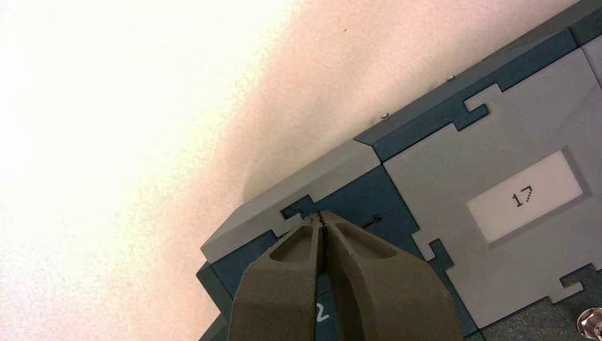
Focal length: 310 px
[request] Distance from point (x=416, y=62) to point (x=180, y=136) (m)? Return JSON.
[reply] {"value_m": 0.182}
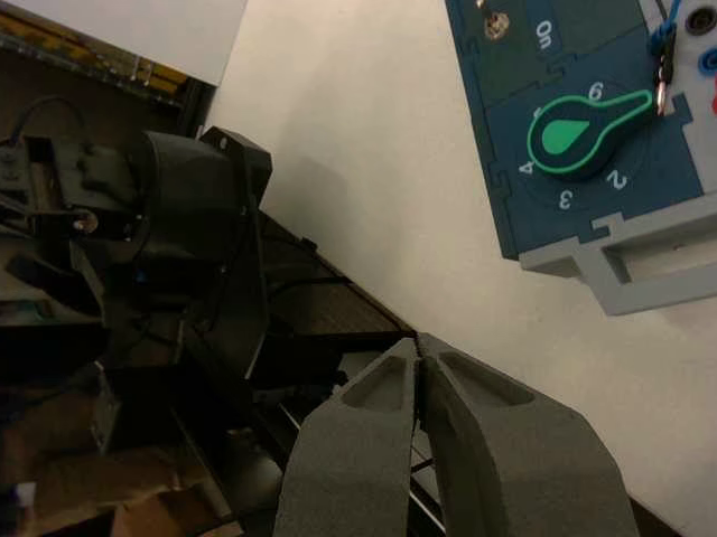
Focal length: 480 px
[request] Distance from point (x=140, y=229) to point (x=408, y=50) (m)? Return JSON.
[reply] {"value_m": 0.304}
